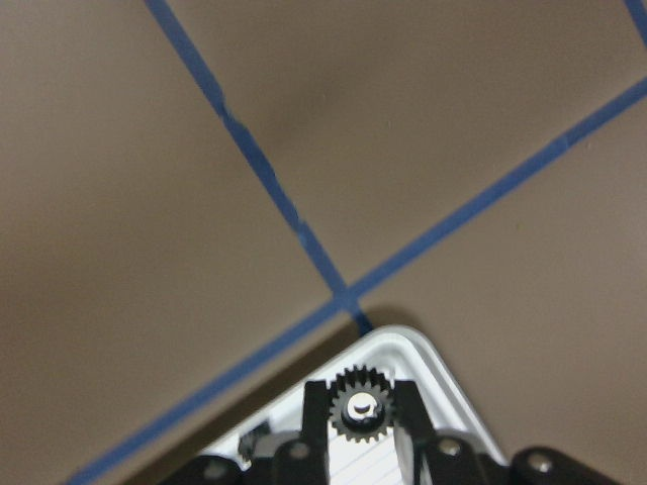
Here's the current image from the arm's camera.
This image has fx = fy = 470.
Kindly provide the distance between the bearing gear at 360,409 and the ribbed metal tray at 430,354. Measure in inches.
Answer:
Roughly 6.1 inches
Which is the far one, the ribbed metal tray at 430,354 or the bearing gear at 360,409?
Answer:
The ribbed metal tray
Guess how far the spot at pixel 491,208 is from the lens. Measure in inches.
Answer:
Roughly 11.3 inches
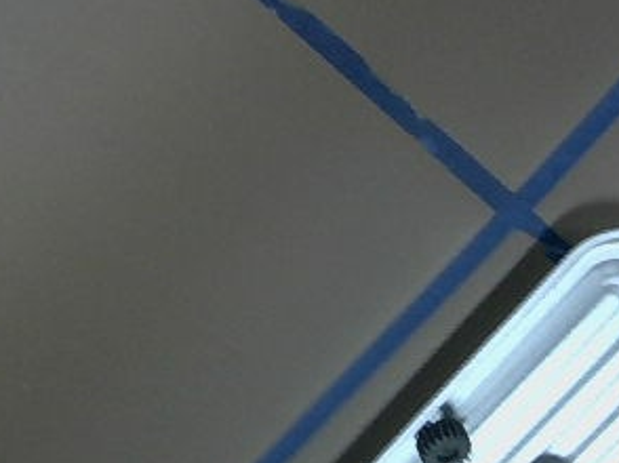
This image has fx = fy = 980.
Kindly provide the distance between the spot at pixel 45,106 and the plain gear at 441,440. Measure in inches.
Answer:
Roughly 8.2 inches
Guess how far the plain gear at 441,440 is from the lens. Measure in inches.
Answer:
Roughly 15.6 inches
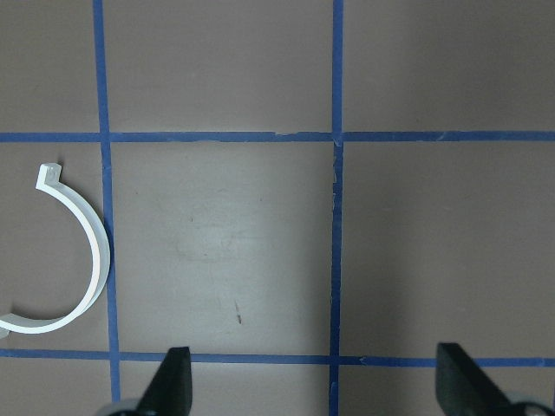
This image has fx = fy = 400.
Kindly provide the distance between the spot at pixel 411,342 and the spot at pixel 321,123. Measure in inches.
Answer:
Roughly 9.9 inches
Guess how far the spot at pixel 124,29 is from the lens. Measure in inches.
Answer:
Roughly 15.9 inches
